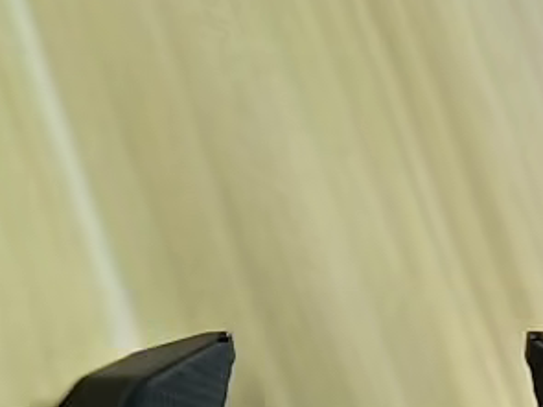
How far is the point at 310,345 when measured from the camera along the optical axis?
0.154 meters

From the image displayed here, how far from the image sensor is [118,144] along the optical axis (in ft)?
0.510

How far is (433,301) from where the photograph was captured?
178 mm

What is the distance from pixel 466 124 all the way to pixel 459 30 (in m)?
0.044

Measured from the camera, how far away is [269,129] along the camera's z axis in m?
0.178

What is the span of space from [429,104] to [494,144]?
0.111 feet

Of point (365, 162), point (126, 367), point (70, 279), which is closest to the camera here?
point (126, 367)

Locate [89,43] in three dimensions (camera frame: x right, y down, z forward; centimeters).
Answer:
(-4.5, -4.0, 16.4)

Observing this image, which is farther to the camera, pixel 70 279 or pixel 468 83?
pixel 468 83

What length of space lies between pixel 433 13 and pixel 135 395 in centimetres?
20.7

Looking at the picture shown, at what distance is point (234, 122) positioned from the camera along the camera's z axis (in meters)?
0.173

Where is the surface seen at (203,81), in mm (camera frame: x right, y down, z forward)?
(-18, -34, 174)

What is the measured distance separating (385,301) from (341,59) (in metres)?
0.086

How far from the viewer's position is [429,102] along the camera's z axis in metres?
0.211

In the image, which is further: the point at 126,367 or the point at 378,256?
the point at 378,256

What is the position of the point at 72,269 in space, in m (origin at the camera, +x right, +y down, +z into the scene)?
(-0.044, 0.016, 0.138)

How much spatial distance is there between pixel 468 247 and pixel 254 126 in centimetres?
8.5

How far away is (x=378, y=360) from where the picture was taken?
0.161 m

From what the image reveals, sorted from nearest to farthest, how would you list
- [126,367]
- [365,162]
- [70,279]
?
[126,367] < [70,279] < [365,162]

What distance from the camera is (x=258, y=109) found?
179 millimetres

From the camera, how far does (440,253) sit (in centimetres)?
18.7

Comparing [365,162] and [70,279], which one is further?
[365,162]

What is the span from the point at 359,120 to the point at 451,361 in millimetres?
87
